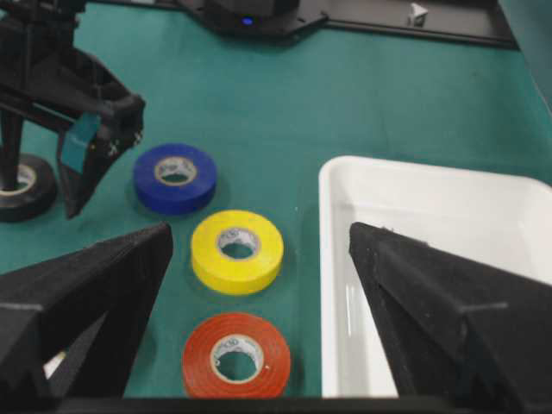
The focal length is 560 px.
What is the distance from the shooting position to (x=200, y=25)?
2.379ft

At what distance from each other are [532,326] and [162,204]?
419 millimetres

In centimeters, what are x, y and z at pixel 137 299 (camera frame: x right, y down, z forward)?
(-3.2, 2.0, 13.2)

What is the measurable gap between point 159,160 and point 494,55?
0.520 metres

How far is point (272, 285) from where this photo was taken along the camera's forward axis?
1.472ft

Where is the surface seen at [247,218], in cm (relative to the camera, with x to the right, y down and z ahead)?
(-2.2, 0.3, 47.1)

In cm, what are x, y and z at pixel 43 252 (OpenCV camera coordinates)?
(-18.2, 3.0, 44.2)

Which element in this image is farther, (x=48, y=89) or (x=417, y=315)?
(x=48, y=89)

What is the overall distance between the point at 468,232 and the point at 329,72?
0.279 metres

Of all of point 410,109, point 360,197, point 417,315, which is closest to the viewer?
point 417,315

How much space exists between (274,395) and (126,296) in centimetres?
26.6

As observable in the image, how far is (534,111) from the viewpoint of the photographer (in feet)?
2.250

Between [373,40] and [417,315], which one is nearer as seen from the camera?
[417,315]

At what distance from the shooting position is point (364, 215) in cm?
51.5

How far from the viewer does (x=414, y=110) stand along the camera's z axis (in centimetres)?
65.1

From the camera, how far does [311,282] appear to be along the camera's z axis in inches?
17.97

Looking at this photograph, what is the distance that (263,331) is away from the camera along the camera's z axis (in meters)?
0.401

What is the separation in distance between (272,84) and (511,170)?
0.920ft

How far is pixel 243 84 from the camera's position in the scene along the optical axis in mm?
642

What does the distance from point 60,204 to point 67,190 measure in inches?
3.01

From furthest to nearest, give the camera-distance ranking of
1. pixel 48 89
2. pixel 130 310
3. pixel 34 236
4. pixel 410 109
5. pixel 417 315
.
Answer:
pixel 410 109, pixel 34 236, pixel 48 89, pixel 130 310, pixel 417 315

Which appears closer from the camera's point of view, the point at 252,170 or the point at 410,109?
the point at 252,170

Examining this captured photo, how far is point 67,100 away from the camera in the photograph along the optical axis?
37.5cm
